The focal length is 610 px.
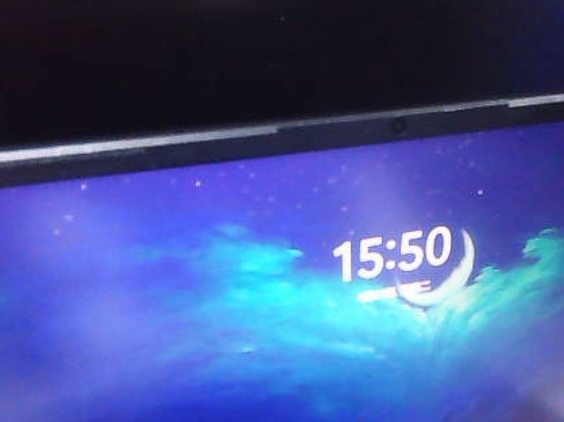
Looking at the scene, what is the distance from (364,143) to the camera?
0.200m

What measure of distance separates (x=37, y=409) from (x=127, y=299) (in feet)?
0.161

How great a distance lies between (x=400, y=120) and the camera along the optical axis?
20.2 cm

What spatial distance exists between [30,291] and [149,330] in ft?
0.128

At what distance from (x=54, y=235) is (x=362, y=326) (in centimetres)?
11.4

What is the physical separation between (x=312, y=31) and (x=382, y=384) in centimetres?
15.9

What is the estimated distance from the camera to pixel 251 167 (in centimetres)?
19.3

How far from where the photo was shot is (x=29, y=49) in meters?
0.252

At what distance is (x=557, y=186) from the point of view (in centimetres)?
22.9

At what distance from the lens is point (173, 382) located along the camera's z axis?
8.56 inches

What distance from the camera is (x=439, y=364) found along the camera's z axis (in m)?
0.250

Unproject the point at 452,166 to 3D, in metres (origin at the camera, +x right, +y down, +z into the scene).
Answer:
(0.060, -0.016, 0.213)

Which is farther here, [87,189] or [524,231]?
[524,231]

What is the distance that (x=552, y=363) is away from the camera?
26.9 centimetres

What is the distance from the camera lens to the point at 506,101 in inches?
8.39

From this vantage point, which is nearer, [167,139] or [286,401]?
[167,139]

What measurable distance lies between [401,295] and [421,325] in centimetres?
1.8

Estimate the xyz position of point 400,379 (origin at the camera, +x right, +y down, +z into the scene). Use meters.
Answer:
(0.048, 0.069, 0.247)

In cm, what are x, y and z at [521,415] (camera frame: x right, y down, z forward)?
(11.2, 9.6, 27.8)
